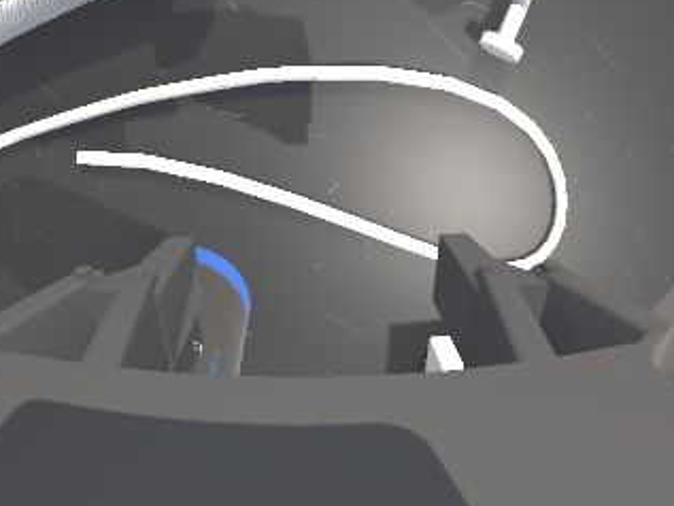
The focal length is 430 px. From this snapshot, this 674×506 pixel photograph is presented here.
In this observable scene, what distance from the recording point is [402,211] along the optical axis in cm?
20.5

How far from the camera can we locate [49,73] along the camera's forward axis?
15.9cm

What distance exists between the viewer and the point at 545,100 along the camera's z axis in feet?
0.610

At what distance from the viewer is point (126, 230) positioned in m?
0.197

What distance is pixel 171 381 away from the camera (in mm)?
39

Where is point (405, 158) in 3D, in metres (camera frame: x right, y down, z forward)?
(0.032, -0.043, 0.193)

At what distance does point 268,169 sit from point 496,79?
0.115 m

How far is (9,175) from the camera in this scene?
0.178 metres

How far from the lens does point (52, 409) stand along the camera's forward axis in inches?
1.30

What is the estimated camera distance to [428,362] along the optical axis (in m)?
0.245

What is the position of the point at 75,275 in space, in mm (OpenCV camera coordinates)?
(-59, 6, 85)

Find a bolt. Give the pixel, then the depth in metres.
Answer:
(513, 18), 0.156 metres
